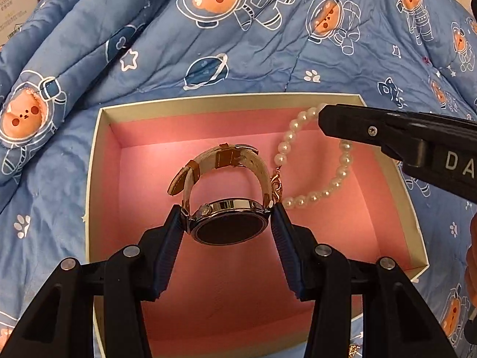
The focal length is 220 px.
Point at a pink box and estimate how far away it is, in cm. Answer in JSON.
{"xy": [228, 306], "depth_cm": 11.9}
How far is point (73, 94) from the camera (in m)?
0.150
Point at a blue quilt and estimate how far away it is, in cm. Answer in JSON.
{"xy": [187, 0], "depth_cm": 16.7}
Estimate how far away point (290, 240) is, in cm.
8.6
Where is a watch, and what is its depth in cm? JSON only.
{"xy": [226, 221], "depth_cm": 10.7}
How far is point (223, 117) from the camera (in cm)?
15.9
